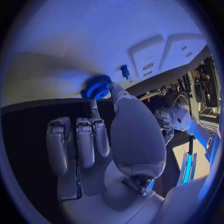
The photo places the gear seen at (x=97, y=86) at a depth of 11.7 cm.
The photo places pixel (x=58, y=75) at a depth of 6.3 cm.
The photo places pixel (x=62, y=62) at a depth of 5.1 cm.
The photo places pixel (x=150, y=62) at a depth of 9.3 cm.
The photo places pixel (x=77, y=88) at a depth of 12.1 cm.
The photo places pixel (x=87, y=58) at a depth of 6.3 cm.
